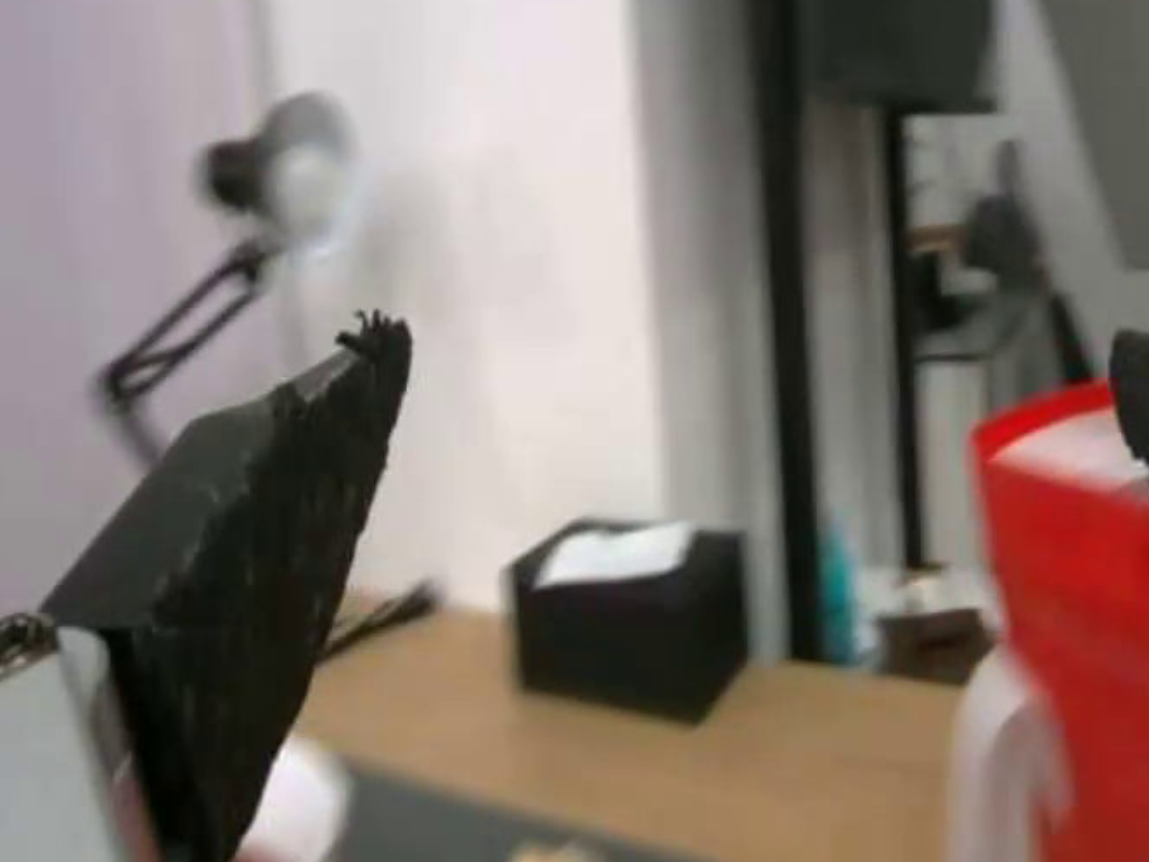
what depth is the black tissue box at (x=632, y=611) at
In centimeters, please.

From the lens, the black tissue box at (x=632, y=611) is about 72 centimeters away.

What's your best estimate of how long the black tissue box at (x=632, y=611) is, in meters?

Measured along its longest side, the black tissue box at (x=632, y=611) is about 0.22 meters.

